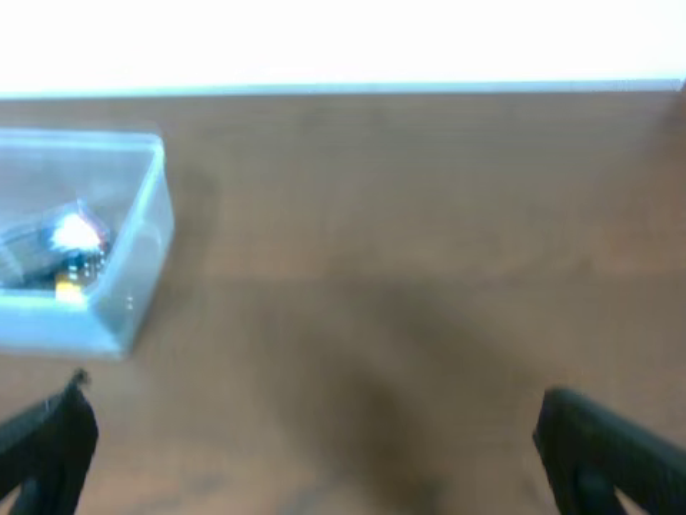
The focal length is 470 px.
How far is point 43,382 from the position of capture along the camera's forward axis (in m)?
0.366

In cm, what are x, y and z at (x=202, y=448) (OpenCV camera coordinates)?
(-10.6, 14.3, 34.1)

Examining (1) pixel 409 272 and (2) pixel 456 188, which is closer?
(1) pixel 409 272

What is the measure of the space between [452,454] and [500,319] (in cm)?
13.4

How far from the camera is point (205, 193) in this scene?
52.0 cm

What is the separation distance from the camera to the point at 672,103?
2.185 feet

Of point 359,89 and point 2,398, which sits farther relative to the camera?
point 359,89

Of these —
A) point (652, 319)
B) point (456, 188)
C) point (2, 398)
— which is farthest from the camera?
point (456, 188)

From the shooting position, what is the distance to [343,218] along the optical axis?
502 millimetres

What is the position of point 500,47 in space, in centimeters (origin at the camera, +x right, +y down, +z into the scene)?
(21.4, -28.6, 64.4)

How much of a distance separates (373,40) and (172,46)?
26.6 centimetres

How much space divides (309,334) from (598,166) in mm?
411

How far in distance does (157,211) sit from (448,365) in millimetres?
295

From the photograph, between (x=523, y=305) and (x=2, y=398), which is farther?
(x=523, y=305)

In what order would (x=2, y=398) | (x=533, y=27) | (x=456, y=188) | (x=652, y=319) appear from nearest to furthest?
(x=2, y=398), (x=652, y=319), (x=456, y=188), (x=533, y=27)

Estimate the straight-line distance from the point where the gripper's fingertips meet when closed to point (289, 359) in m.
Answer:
0.304

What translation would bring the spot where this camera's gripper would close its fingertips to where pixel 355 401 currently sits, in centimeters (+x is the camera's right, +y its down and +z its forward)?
(1.6, 8.0, 27.7)

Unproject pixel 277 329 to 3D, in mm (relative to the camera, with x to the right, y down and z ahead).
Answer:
(-58, 64, 410)

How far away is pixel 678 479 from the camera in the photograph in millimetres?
65

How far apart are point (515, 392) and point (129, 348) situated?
32.5 centimetres

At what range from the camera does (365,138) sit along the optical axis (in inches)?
23.41

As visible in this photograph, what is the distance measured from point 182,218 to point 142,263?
0.353ft

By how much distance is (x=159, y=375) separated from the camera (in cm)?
37.6

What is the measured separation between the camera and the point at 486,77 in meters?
0.677

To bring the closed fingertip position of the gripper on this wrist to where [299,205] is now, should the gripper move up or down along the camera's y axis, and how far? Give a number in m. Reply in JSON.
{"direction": "up", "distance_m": 0.092}

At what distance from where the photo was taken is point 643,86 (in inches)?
27.26

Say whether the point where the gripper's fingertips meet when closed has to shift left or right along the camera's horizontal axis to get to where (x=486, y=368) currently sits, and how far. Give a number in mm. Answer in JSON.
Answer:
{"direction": "right", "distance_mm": 125}
